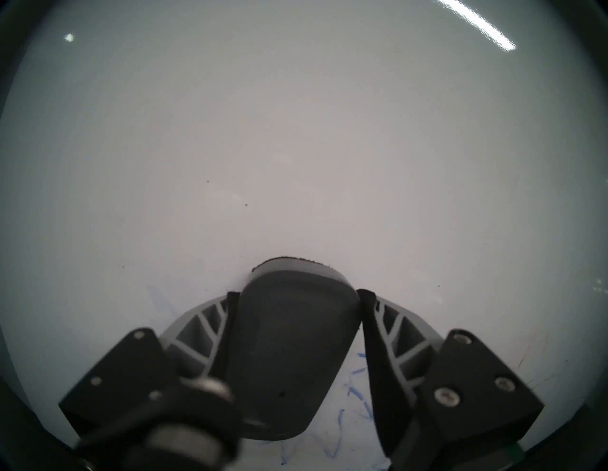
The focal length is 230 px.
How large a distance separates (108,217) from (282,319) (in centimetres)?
10.5

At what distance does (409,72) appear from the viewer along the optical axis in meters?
0.106

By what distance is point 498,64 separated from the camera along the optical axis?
4.19 inches

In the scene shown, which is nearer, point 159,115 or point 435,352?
point 435,352

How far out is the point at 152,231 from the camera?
11.4 centimetres

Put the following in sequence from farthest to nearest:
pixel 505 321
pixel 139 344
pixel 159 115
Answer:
pixel 505 321 → pixel 159 115 → pixel 139 344

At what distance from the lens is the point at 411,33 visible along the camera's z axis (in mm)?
101

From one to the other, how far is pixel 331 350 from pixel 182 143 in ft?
0.406

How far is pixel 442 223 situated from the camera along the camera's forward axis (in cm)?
12.6

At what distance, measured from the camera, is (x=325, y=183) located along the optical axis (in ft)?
0.381

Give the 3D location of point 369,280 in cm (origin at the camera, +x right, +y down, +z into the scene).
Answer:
(3.9, 2.6, 13.1)

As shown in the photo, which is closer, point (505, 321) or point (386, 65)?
point (386, 65)

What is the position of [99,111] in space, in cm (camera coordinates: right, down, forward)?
(-10.4, -6.3, 9.6)

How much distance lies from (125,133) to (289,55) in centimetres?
8.9

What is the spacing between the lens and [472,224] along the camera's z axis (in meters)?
0.128

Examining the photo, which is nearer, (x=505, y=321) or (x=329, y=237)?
(x=329, y=237)

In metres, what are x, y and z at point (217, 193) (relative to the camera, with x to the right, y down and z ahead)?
(-0.042, -0.020, 0.113)

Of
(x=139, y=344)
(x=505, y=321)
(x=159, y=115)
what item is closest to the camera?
(x=139, y=344)

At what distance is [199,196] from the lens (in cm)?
11.2

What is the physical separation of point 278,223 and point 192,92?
76mm

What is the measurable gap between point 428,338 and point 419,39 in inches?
5.63

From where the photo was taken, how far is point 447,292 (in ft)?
0.452

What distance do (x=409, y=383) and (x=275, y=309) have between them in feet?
0.194
